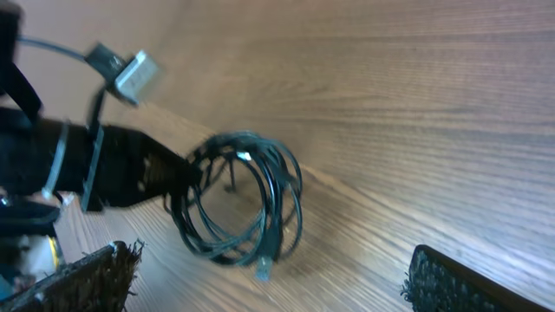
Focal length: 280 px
Seen from the camera, the surface at (137, 278) lies at a depth of 0.485 m.
Seen from the camera, the surface at (492, 198) lies at a depth of 0.247 m.
Seen from the camera, the surface at (22, 50) lies at a depth of 0.666 m.
Seen from the camera, the surface at (266, 213) lies at a depth of 0.232 m.
Seen from the camera, the surface at (219, 195) lies at a depth of 0.449 m.
Seen from the camera, the surface at (135, 136) lies at a depth of 0.223 m.
